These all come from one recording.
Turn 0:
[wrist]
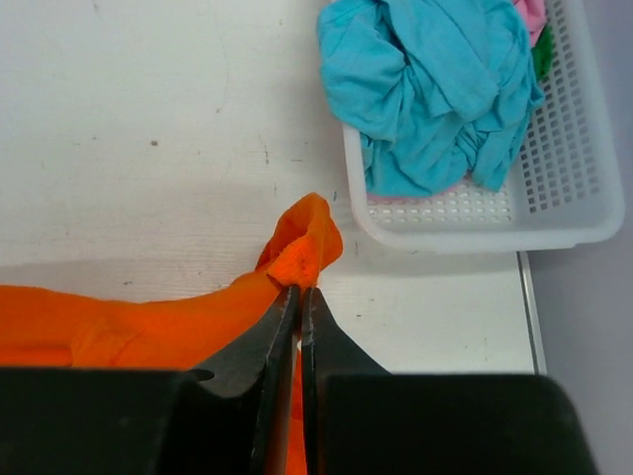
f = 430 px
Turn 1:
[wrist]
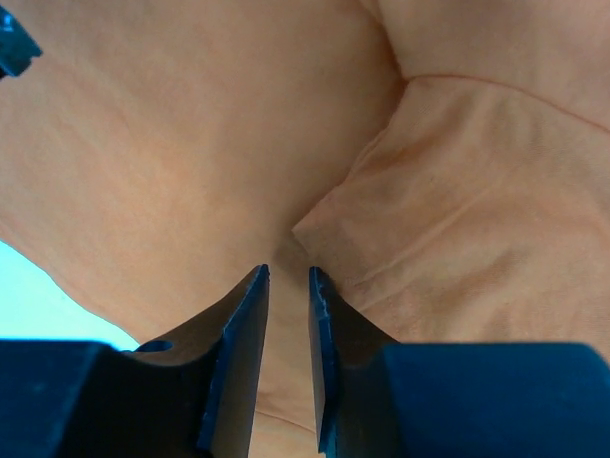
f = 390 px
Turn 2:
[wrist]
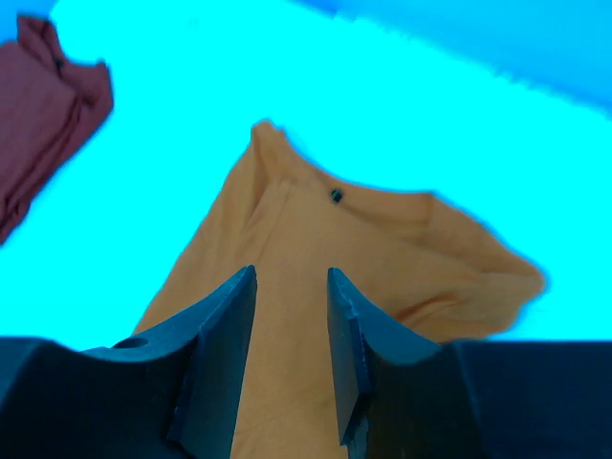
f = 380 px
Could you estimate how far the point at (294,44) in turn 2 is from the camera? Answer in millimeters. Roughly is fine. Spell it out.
Three hundred fifty-one millimetres
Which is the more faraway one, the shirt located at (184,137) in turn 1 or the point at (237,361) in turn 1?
The shirt located at (184,137) in turn 1
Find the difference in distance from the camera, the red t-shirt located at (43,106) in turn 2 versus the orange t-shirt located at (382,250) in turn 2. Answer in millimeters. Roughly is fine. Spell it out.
One hundred sixty-five millimetres
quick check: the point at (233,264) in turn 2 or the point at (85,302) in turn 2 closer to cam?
The point at (233,264) in turn 2
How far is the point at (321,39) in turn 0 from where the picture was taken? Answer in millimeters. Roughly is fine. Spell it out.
Three hundred fifty-two millimetres
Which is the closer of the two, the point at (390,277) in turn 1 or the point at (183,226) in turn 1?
The point at (390,277) in turn 1
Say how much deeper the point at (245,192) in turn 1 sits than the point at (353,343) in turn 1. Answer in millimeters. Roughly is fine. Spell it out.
Seventy-four millimetres
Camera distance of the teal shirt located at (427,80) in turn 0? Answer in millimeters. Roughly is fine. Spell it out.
Three hundred seventy-seven millimetres
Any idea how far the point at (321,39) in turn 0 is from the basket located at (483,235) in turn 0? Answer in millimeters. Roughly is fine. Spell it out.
Two hundred ten millimetres
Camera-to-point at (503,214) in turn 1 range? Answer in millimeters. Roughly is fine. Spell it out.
One hundred twenty-three millimetres
